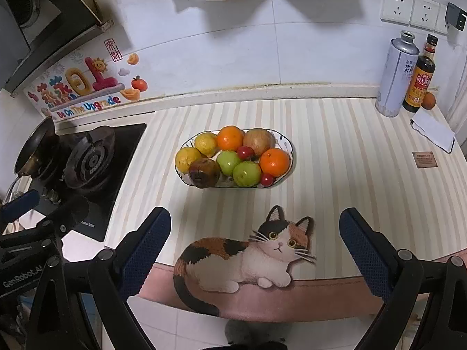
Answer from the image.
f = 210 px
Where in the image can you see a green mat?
Not visible
Point to the oval bowl.
(288,148)
Give the pixel coordinates of the cat-shaped mat.
(245,254)
